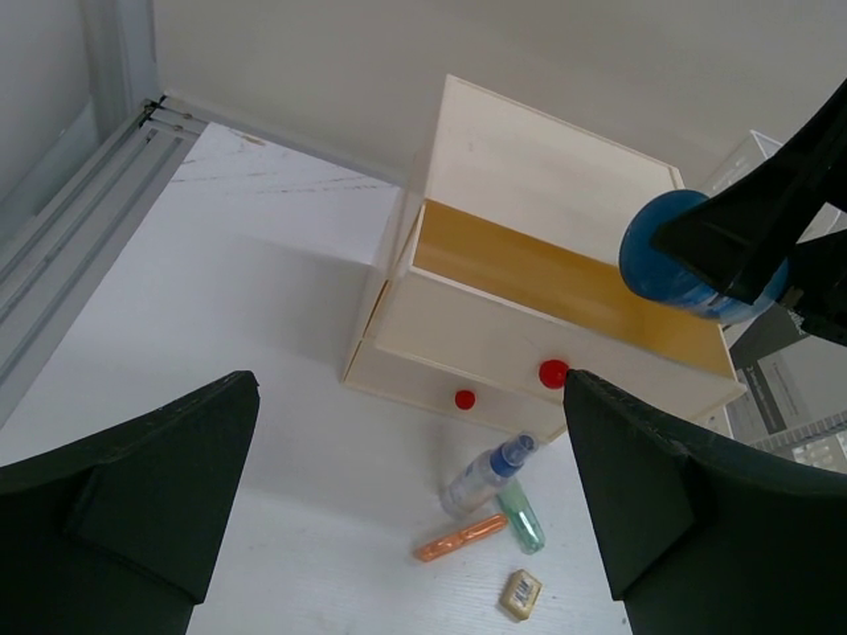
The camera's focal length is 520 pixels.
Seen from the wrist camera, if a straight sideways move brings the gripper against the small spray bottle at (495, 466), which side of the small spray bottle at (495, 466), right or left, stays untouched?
right
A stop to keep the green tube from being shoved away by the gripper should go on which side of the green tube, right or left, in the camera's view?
right
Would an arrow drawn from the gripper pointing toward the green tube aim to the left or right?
right
